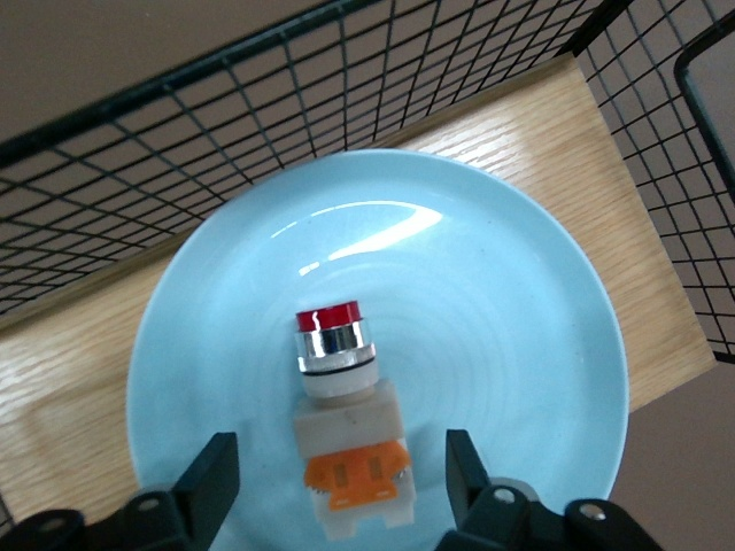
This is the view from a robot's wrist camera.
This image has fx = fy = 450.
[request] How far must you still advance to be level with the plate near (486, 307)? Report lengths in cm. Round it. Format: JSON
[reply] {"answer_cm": 3}
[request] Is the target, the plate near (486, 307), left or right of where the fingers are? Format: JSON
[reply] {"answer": "right"}
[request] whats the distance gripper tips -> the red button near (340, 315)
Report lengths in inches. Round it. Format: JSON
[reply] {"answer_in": 2}
